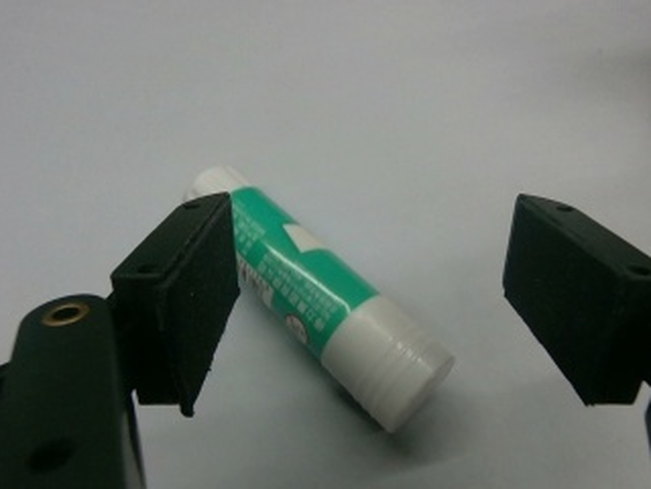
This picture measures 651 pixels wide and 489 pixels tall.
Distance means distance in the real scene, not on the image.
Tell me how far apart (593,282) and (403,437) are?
0.066m

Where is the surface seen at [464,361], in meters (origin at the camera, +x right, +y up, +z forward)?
(0.041, -0.034, 0.129)

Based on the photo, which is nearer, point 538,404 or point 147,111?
point 538,404

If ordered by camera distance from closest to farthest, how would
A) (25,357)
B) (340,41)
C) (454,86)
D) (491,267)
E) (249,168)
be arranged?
1. (25,357)
2. (491,267)
3. (249,168)
4. (454,86)
5. (340,41)

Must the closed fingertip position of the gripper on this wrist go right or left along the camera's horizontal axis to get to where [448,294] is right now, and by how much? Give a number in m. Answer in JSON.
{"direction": "right", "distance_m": 0.026}

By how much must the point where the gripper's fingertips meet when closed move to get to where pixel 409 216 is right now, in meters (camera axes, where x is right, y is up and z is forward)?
(0.017, 0.012, 0.051)

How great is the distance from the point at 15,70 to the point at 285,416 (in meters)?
0.232

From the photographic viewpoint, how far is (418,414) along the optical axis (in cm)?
12.1

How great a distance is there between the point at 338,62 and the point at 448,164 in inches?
3.41

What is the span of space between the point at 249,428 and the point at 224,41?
201 millimetres

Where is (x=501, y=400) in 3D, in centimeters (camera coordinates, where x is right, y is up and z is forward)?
(4.9, -4.4, 12.2)

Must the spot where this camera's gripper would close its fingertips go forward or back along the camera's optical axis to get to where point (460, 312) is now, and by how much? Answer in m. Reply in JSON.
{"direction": "forward", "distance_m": 0.027}

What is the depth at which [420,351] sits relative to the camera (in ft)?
0.351

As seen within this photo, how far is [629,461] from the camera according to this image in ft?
0.362

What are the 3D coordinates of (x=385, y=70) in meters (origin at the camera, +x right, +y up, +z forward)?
(0.030, 0.085, 0.216)

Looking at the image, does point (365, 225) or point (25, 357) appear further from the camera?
point (365, 225)

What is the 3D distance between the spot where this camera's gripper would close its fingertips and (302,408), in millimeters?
50

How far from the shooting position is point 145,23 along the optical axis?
0.840 ft

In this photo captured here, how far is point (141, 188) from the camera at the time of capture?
178mm

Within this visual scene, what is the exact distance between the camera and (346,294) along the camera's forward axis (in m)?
0.117

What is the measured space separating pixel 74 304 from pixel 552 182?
0.163 metres

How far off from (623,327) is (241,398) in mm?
97

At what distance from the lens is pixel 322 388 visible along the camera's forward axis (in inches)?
5.00

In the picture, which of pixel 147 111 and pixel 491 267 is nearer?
pixel 491 267

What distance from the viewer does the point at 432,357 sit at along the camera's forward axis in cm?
10.6

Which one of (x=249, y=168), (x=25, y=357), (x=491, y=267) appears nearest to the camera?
(x=25, y=357)

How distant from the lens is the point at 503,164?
0.572 feet
